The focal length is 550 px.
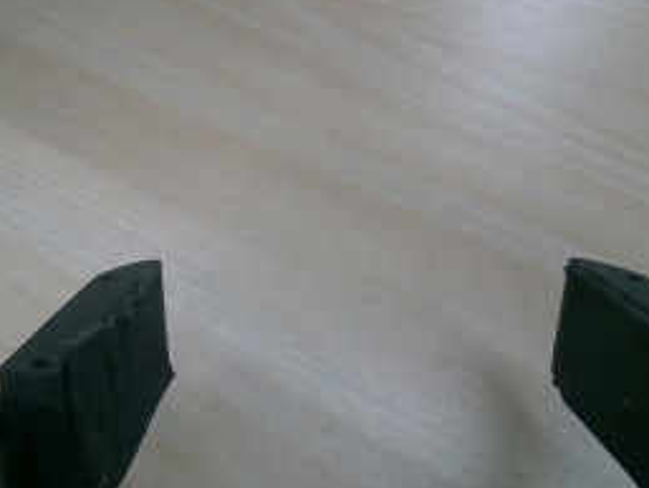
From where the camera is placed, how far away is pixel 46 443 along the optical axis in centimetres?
6.3

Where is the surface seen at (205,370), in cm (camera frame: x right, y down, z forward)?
(-2.6, 2.7, 11.7)

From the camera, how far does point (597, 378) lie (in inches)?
3.34

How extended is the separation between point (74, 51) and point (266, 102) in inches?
2.51

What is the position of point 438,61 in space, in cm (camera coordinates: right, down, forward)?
(3.4, -5.5, 16.7)

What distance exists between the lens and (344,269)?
0.428 ft

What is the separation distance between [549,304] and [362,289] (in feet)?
0.141

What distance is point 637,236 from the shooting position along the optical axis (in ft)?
0.449

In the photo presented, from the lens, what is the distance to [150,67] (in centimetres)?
16.4

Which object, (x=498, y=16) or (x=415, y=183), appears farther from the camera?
(x=498, y=16)

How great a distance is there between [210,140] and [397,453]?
93mm

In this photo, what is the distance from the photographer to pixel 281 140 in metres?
0.150

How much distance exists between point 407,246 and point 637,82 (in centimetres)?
9.2

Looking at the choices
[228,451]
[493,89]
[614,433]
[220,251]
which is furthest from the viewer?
[493,89]

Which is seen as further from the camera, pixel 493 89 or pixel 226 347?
pixel 493 89

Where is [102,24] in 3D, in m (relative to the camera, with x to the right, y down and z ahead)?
(-0.071, -0.070, 0.174)

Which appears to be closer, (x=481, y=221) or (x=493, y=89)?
(x=481, y=221)

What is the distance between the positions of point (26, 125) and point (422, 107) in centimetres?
11.2

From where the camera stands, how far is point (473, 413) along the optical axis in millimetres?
114

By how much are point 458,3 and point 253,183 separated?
3.80 inches

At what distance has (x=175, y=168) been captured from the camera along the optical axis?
0.145 meters

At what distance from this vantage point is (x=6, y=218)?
136 millimetres

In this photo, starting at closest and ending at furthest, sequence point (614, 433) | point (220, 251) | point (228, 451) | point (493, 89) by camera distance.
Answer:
point (614, 433), point (228, 451), point (220, 251), point (493, 89)
